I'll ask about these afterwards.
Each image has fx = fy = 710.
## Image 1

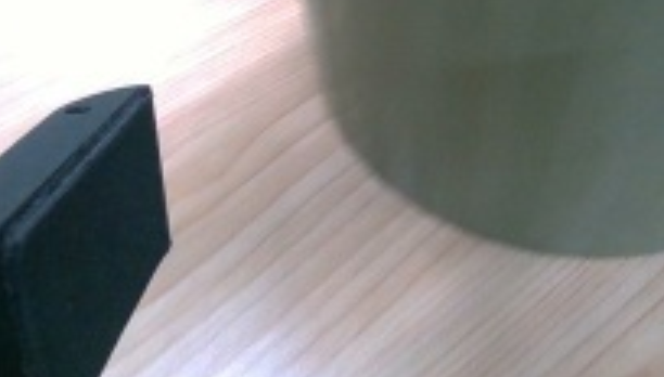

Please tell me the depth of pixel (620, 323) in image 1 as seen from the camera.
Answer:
About 0.179 m
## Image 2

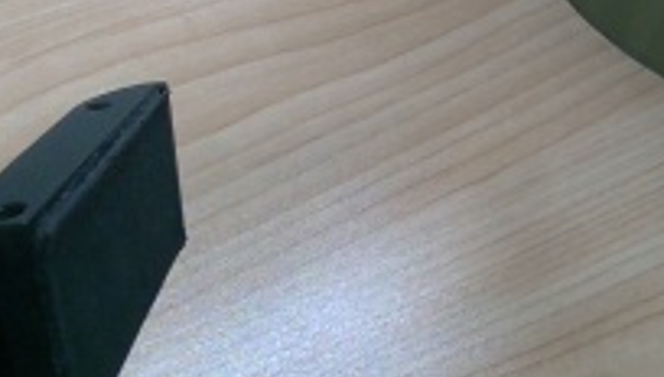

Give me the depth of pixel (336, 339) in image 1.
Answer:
About 0.182 m
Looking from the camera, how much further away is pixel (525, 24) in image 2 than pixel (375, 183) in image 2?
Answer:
About 0.034 m
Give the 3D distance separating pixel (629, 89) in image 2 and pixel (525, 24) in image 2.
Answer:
About 0.036 m
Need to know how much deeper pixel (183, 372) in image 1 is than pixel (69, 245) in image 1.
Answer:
About 0.100 m
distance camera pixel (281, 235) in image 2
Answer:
About 0.160 m
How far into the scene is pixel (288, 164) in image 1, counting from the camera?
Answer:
About 0.216 m
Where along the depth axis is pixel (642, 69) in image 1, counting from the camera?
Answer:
About 0.129 m
